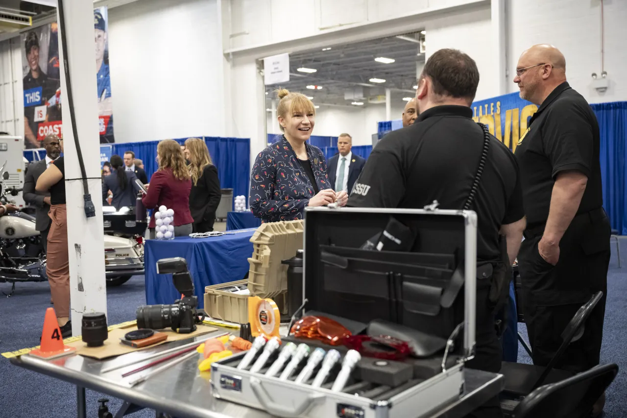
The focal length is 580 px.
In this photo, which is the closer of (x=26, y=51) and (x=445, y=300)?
(x=445, y=300)

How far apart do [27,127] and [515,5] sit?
11628 mm

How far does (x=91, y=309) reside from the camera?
3428mm

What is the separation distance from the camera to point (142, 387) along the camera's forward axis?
1.28m

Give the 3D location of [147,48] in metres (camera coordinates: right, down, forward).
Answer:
(-3.68, -3.56, 12.88)

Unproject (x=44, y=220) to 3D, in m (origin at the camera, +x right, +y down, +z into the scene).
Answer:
(-2.29, 0.10, 4.96)

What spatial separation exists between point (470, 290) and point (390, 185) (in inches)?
14.1

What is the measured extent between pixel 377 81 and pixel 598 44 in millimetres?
12695

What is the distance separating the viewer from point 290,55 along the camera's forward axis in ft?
38.0

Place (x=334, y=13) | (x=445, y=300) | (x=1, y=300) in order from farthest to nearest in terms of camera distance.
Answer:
(x=334, y=13)
(x=1, y=300)
(x=445, y=300)

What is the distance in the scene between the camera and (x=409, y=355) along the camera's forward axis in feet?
3.91

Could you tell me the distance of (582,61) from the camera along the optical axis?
7.48 m

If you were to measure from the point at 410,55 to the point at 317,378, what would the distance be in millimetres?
15520

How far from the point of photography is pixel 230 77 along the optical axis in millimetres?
11805

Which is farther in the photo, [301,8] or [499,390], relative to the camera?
[301,8]

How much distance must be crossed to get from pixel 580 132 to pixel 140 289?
209 inches

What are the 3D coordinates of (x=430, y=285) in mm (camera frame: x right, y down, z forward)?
(249, 163, 1234)

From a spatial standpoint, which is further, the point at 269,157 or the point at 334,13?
the point at 334,13

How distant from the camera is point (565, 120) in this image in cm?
219

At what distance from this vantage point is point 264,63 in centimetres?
1130

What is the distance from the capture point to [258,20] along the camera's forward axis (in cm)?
1112

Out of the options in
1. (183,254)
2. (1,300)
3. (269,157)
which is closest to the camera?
(269,157)

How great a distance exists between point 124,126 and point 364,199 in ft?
43.4
